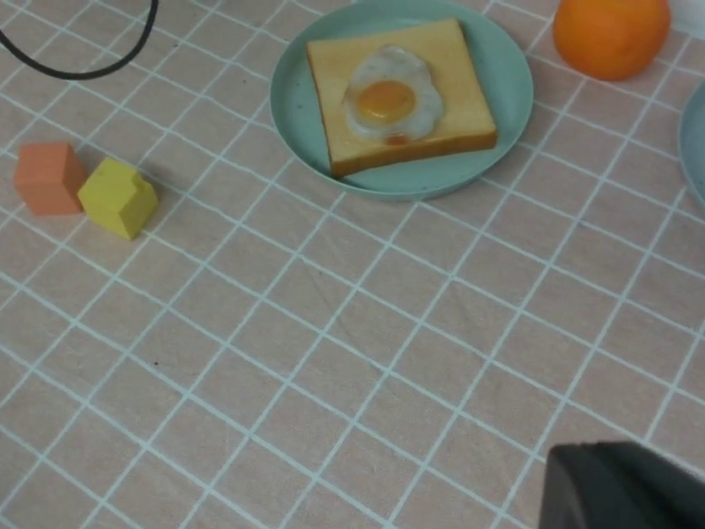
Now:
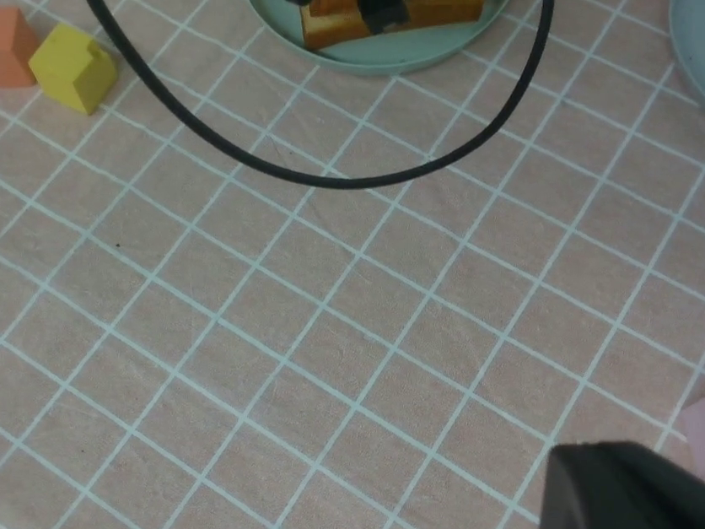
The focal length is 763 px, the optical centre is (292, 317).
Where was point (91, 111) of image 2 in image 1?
[133, 236]
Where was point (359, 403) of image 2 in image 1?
[391, 522]
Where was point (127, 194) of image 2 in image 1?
[166, 314]
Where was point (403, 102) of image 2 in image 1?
[426, 225]
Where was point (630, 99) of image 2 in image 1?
[645, 221]
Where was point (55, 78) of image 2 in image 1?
[101, 207]
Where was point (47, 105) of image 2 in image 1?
[93, 231]
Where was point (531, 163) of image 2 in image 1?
[552, 283]
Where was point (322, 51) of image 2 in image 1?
[348, 178]
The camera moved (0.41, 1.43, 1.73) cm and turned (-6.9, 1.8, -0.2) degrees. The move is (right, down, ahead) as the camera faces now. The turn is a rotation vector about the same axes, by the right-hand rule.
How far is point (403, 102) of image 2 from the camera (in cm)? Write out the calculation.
Same point in image 1: (426, 225)
Lens distortion: small
Without the rotation = (426, 225) rotated by (6.9, -1.8, 0.2) degrees = (405, 131)
Disparity in y = 131 - 102 = 29 px
Pixels from centre = 131 - 317 = -186 px
Depth = (focal length * move down - pixels from centre * move ahead) / disparity = (763 * 1.43 - (-186) * 1.73) / 29 = (1091.09 - (-321.78)) / 29 = 1412.87 / 29 = 48.7 cm
